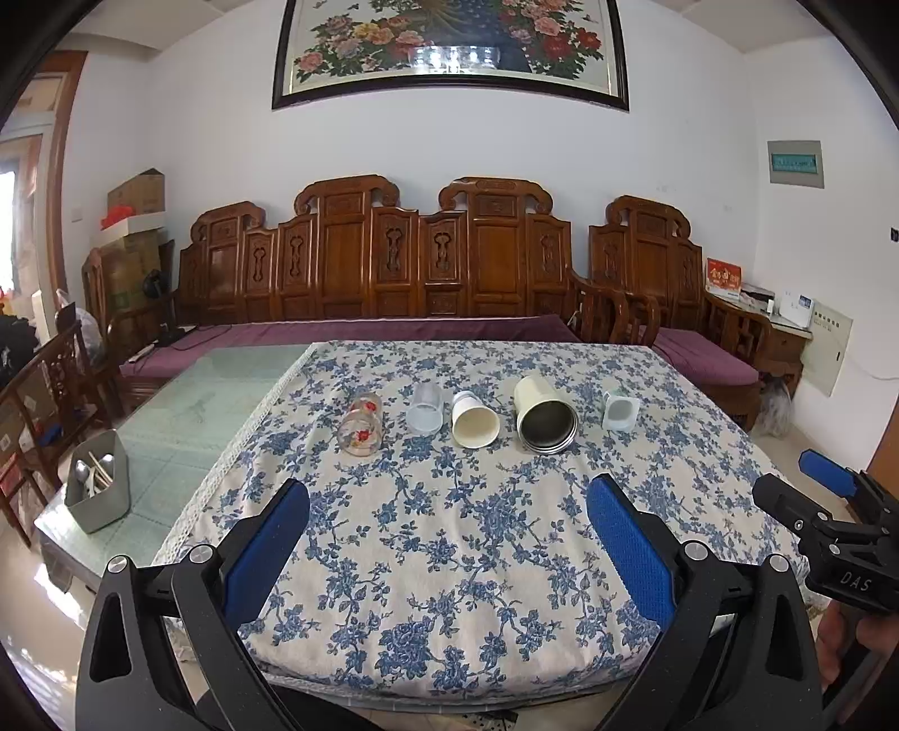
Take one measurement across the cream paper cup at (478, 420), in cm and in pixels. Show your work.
Actual size ≈ 7.5 cm
Opposite edges: (451, 420), (499, 420)
Size in the image = 499 - 451 = 48 px
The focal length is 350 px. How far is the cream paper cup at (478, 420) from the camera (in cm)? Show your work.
Depth = focal length * actual size / size in the image = 350 * 7.5 / 48 = 54.7 cm
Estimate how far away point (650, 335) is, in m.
1.012
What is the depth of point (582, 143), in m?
1.313
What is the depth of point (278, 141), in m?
1.305
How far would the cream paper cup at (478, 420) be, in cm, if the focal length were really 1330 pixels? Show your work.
Depth = focal length * actual size / size in the image = 1330 * 7.5 / 48 = 207.8 cm
